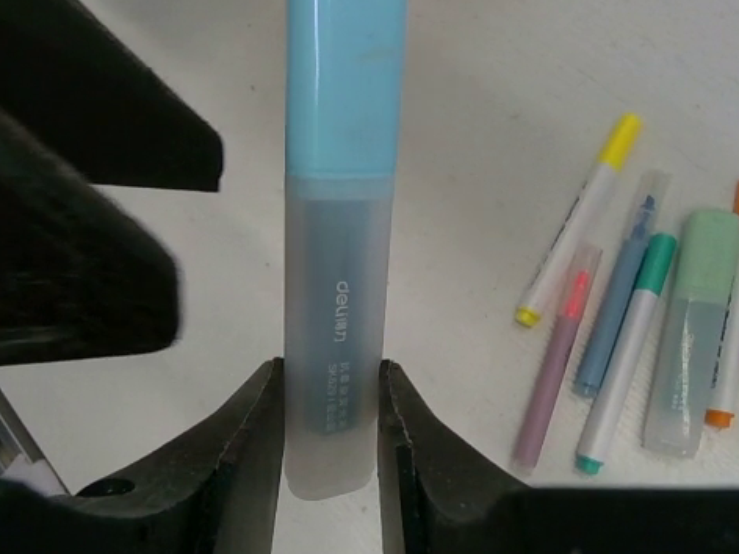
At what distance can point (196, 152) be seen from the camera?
0.157 m

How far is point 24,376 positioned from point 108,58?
333mm

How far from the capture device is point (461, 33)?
373mm

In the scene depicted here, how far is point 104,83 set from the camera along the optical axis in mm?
147

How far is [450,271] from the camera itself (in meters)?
0.339

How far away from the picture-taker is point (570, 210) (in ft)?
1.065

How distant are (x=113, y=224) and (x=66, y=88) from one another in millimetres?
92

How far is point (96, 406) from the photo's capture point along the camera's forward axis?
383mm

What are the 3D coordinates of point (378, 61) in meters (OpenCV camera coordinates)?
(0.002, -0.041, 0.118)

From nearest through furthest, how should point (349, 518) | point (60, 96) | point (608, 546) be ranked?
point (608, 546)
point (60, 96)
point (349, 518)

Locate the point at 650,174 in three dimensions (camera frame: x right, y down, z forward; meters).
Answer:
(0.142, -0.052, 0.314)

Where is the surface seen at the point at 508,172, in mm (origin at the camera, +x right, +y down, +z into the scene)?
(76, -57, 344)

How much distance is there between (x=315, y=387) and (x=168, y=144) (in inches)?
2.85

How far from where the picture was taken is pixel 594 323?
0.309 meters

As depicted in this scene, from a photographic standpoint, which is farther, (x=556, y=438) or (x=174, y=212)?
(x=174, y=212)

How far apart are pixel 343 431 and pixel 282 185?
0.865 ft

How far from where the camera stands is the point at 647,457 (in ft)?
0.950

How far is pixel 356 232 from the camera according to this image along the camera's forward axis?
127 mm

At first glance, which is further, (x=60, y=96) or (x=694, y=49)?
(x=694, y=49)

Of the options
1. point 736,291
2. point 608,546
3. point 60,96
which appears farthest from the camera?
point 736,291

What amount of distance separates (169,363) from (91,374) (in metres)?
0.059

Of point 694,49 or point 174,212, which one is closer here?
point 694,49

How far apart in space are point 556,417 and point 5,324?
0.277 meters
